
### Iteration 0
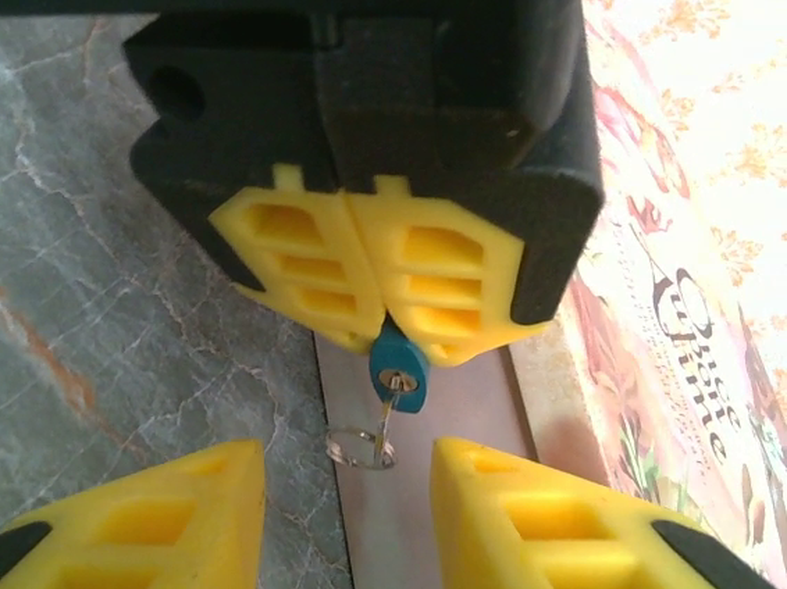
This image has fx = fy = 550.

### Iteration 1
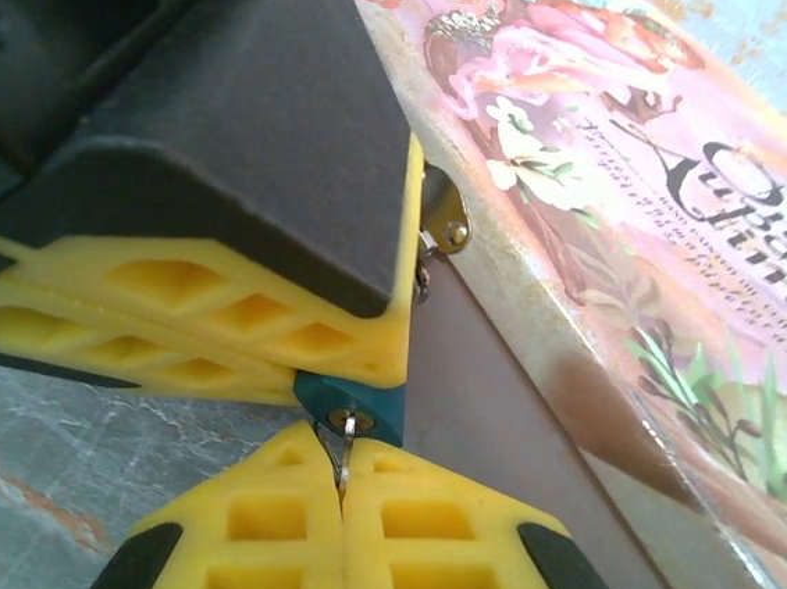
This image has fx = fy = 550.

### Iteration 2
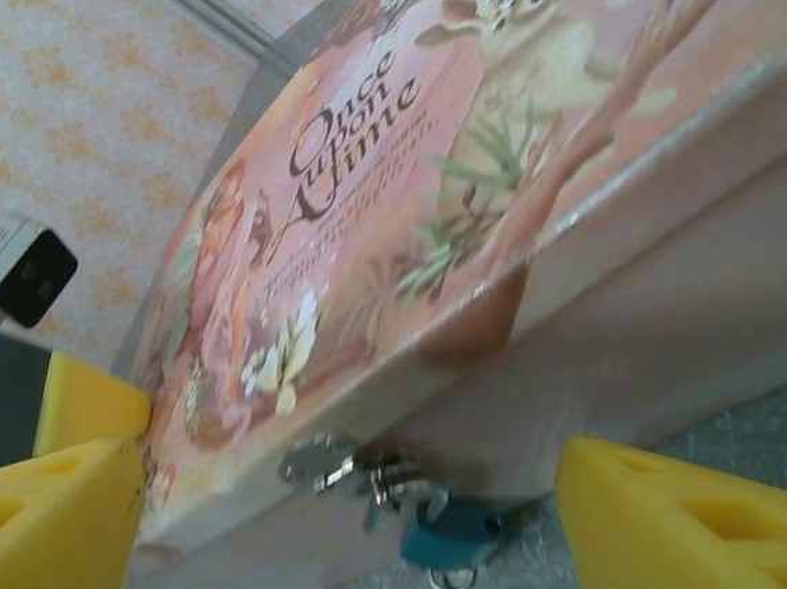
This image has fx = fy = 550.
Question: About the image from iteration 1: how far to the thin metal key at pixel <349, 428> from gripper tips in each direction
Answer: Left by 0 mm, up by 8 mm, back by 0 mm.

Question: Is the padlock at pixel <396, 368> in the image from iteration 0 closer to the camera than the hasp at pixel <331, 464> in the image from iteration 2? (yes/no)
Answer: Yes.

